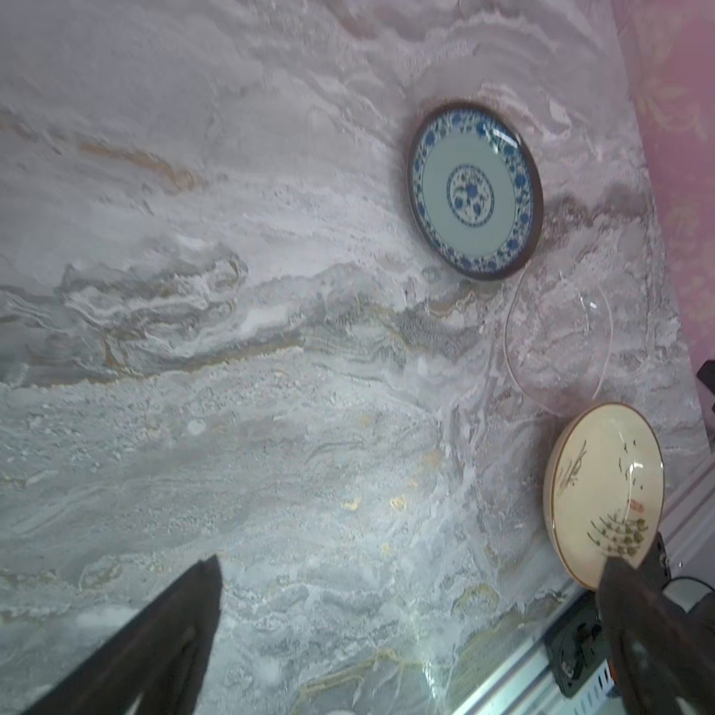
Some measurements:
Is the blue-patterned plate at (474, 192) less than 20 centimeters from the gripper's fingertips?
No.
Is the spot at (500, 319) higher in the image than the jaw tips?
Yes.
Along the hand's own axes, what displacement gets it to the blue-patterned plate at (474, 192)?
Right by 6.6 centimeters, up by 4.3 centimeters, forward by 33.7 centimeters.
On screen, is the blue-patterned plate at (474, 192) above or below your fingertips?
Above.
